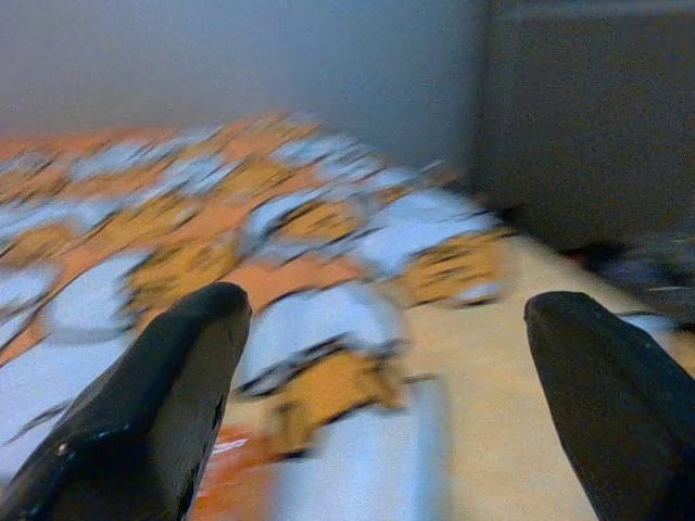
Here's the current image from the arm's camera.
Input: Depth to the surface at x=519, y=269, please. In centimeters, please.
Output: 37.8 cm
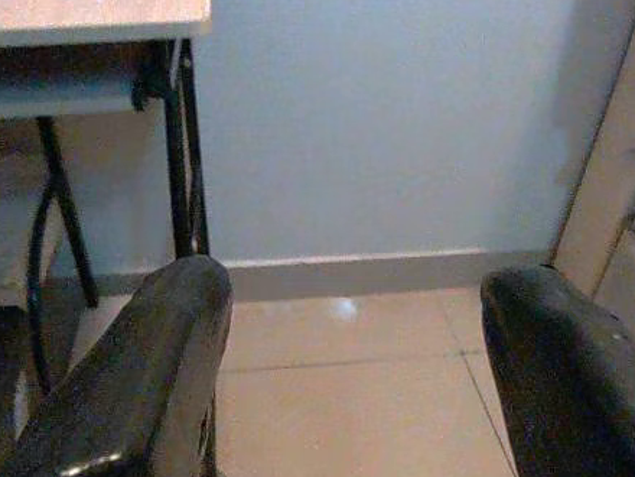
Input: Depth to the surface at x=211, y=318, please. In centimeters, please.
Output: 8.6 cm
